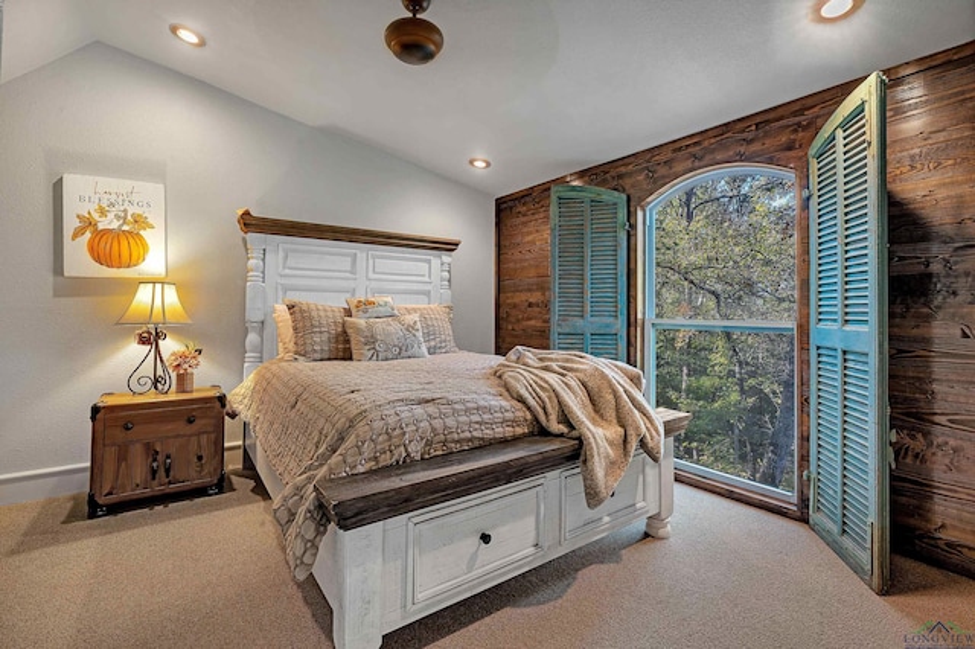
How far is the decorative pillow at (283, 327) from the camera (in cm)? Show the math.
Opposite edges: (280, 303), (287, 358)
Real size ≈ 38.1 cm
Apparent size = √((287 − 280)² + (358 − 303)²) = 55 px
Focal length ≈ 470 px
Distance from the camera = focal length × real size / apparent size = 470 × 38.1 / 55 = 325.6 cm
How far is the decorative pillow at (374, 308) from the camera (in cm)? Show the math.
Opposite edges: (348, 308), (395, 306)
Real size ≈ 34.1 cm
Apparent size = √((395 − 348)² + (308 − 306)²) = 47 px
Distance from the camera = focal length × real size / apparent size = 470 × 34.1 / 47 = 341.0 cm
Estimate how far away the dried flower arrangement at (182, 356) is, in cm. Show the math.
Opposite edges: (167, 358), (201, 358)
Real size ≈ 21.6 cm
Apparent size = 201 − 167 = 34 px
Distance from the camera = focal length × real size / apparent size = 470 × 21.6 / 34 = 298.6 cm
